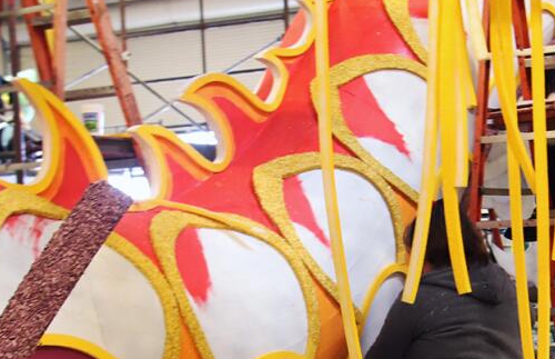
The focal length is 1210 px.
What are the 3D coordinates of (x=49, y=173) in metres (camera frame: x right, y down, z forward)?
(-0.62, -0.01, 3.24)

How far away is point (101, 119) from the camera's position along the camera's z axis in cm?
915

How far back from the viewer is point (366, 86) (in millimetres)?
4427

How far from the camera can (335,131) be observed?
4.27m

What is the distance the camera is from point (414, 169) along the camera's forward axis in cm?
441

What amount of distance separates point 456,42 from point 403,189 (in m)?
2.09

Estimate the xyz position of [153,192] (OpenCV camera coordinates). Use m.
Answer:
(-0.39, 0.04, 3.80)

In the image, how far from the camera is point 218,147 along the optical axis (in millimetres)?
4084

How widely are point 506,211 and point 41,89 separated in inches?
114

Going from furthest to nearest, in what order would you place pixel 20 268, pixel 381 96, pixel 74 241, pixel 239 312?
pixel 381 96
pixel 239 312
pixel 20 268
pixel 74 241

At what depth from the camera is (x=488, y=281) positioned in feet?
12.6

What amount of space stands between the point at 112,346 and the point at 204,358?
0.36 metres

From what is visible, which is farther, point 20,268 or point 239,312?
point 239,312

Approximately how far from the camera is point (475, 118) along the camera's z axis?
4.42m

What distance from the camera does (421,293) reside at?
12.5ft

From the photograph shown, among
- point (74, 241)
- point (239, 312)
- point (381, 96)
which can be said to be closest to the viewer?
point (74, 241)

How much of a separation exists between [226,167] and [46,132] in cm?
84

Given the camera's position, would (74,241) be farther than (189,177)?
No

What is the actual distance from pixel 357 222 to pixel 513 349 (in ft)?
2.20

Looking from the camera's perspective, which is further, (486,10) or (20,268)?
(486,10)

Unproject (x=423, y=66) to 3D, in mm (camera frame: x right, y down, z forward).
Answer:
(546, -425, 4565)

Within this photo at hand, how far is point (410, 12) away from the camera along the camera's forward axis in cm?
460

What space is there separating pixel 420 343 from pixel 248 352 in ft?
1.93
